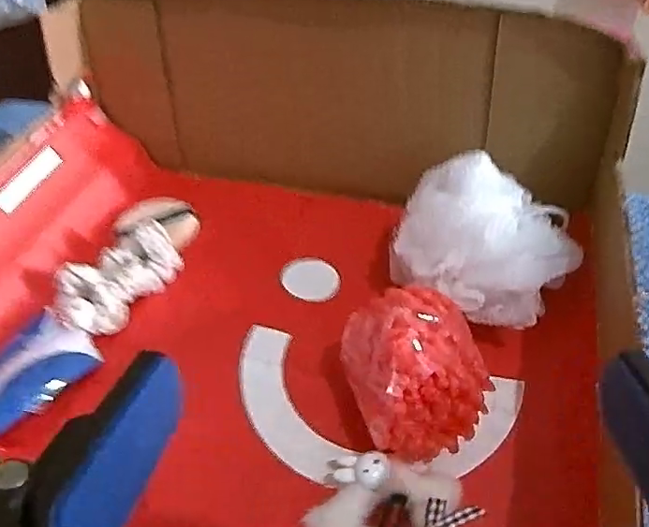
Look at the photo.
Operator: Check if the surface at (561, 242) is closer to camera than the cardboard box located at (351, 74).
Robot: Yes
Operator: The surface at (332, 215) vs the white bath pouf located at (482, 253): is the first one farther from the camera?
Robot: Yes
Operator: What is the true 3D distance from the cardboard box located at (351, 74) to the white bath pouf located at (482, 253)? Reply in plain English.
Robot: My estimate is 132 mm.
